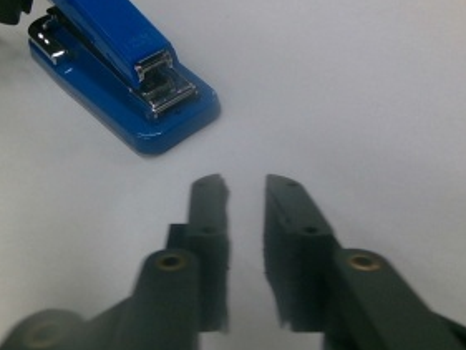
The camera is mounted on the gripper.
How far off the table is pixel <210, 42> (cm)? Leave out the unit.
0.0
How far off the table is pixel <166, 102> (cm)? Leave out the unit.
1.6
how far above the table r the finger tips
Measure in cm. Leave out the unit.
3.2
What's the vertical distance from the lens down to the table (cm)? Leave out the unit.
12.6
